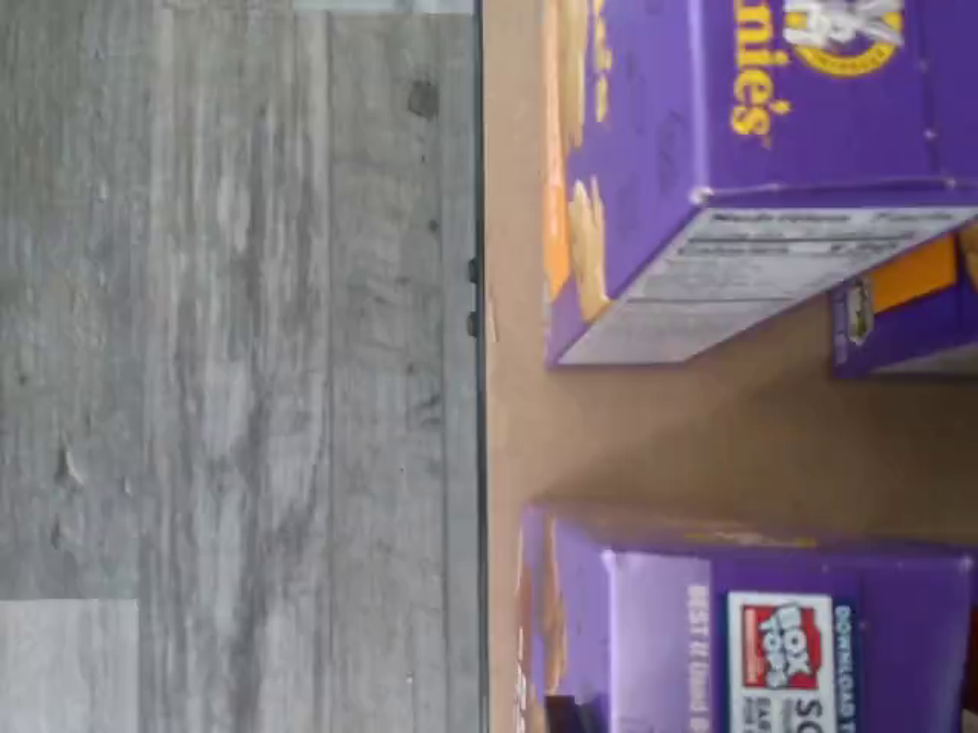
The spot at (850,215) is 7.7 in above the table.
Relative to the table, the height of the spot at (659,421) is 0.0 in.
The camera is 12.6 in above the table.
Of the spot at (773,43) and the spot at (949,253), the spot at (949,253) is lower.
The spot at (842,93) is 8.0 in above the table.
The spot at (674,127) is 7.6 in above the table.
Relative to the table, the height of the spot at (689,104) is 7.8 in.
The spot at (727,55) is 8.0 in above the table.
